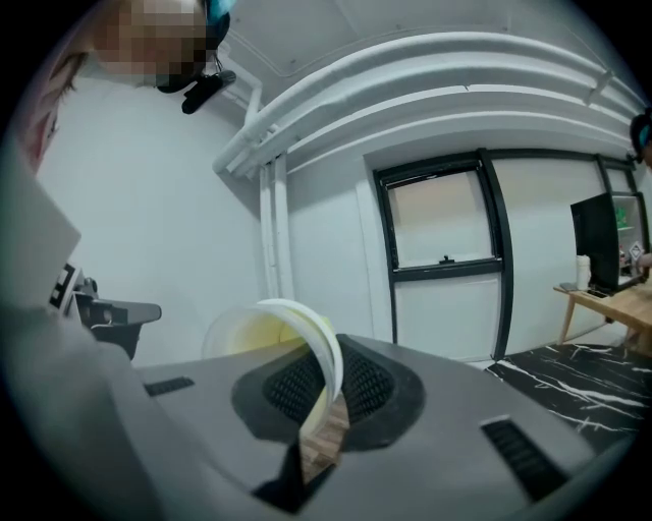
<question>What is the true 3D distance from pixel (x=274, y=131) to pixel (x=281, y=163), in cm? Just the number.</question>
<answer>32.1</answer>
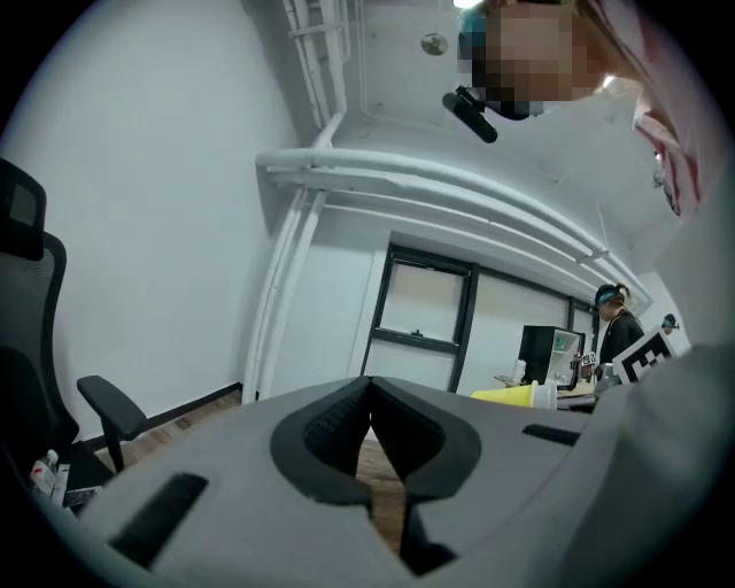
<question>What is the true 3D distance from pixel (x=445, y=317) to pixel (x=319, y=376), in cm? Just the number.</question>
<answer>129.2</answer>
